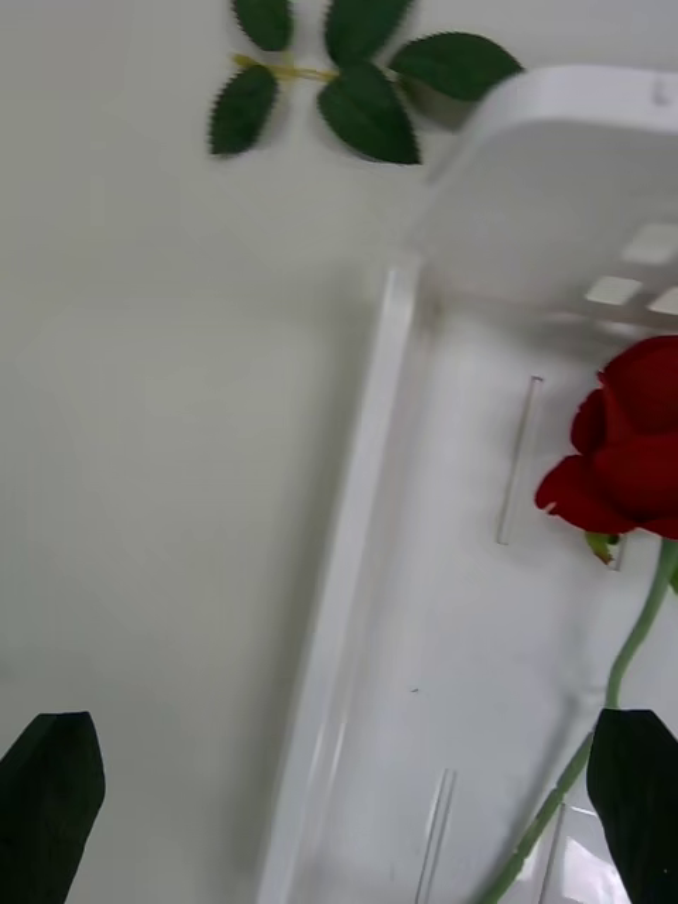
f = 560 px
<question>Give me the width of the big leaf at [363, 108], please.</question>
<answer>I'd put it at 0.031m.</answer>
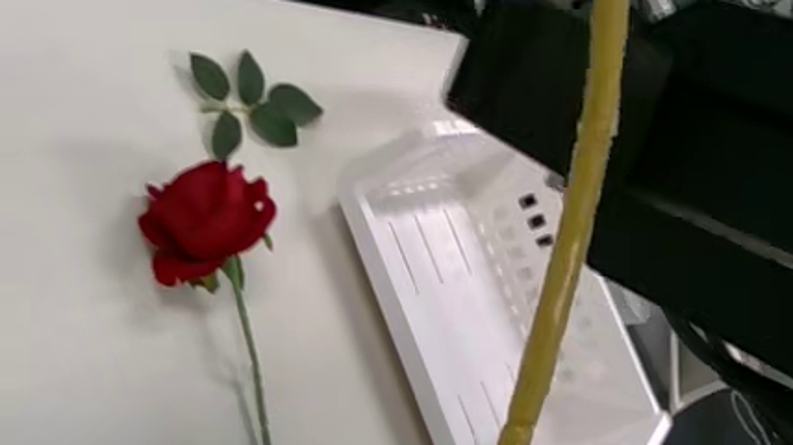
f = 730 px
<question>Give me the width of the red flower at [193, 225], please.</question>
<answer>I'd put it at 0.082m.</answer>
